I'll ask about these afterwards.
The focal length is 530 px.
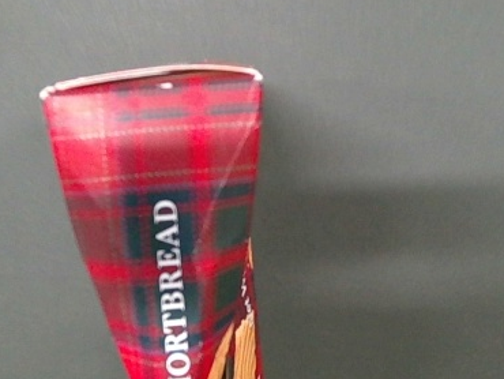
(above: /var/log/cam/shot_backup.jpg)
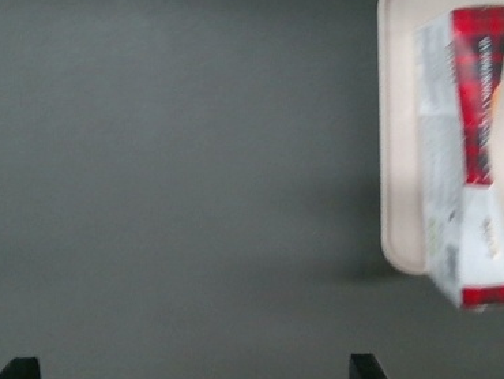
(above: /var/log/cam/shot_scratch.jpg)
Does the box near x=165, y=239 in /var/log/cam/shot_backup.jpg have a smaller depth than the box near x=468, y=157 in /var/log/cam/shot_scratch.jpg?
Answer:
Yes.
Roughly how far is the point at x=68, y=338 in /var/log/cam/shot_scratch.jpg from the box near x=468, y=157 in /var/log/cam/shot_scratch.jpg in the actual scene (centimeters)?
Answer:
Approximately 39.9 cm.
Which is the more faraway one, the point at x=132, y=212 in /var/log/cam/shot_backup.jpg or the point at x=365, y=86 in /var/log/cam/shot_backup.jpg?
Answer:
The point at x=365, y=86 in /var/log/cam/shot_backup.jpg.
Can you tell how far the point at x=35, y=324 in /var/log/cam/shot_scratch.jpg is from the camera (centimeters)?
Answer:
Approximately 51.4 cm.
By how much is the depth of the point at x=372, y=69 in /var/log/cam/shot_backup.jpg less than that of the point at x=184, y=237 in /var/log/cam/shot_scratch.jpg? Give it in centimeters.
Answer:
27.1 cm.
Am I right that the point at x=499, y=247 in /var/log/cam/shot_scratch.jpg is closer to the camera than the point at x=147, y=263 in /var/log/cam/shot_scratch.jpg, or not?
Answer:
Yes.
